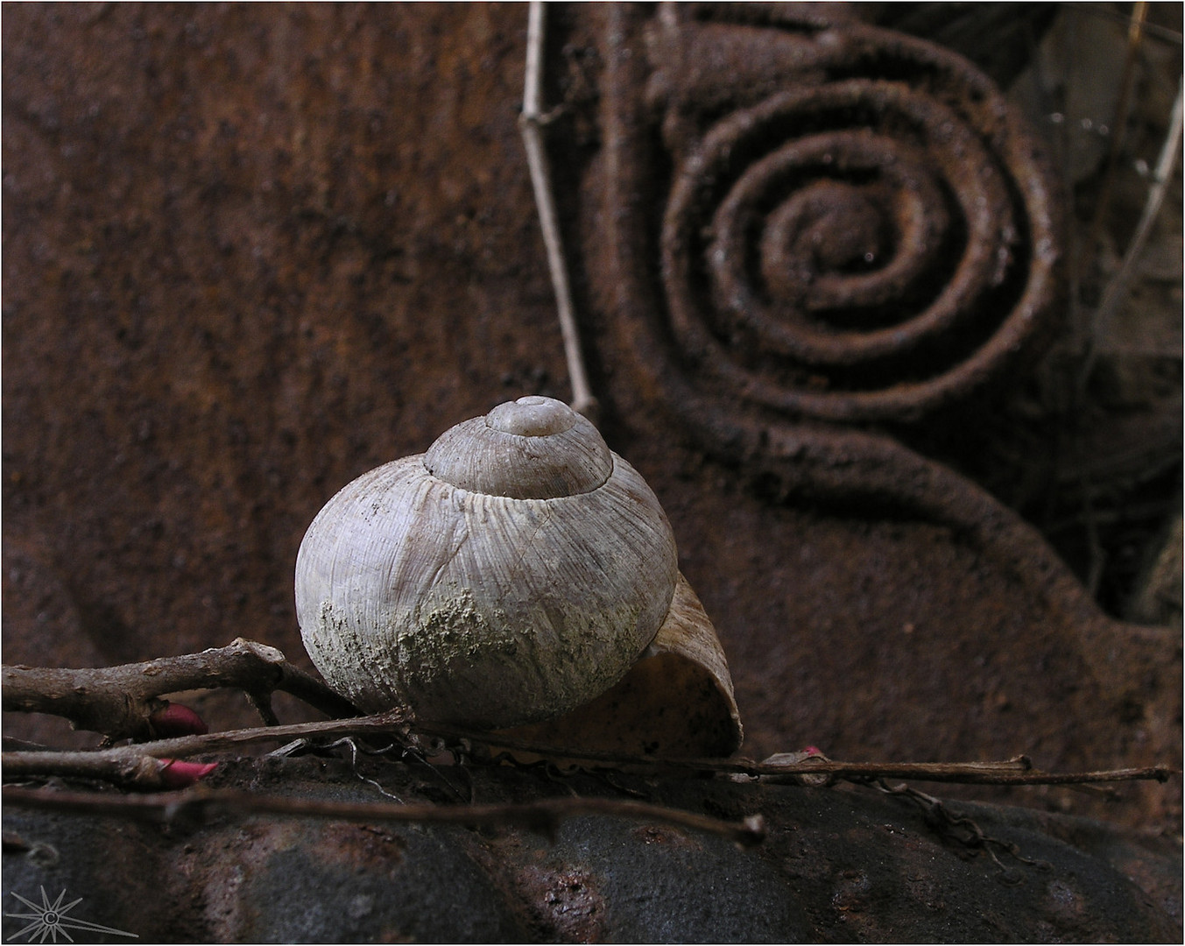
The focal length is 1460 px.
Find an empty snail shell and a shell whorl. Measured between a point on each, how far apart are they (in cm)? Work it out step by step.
Empty snail shell: at (489, 572), depth ~ 12.6 cm
Shell whorl: at (523, 453), depth ~ 13.2 cm
Offset in the image plane ~ 1.1 cm
Depth offset = 13.2 - 12.6 = 0.6 cm
Distance = sqrt(offset in the image plane**2 + depth offset**2) = sqrt(1.1**2 + 0.6**2) = 1.3 cm
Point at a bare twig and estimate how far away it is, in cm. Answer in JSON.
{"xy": [819, 765], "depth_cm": 14.2}
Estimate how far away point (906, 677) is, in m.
0.205
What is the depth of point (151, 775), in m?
0.120
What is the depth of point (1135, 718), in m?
0.200
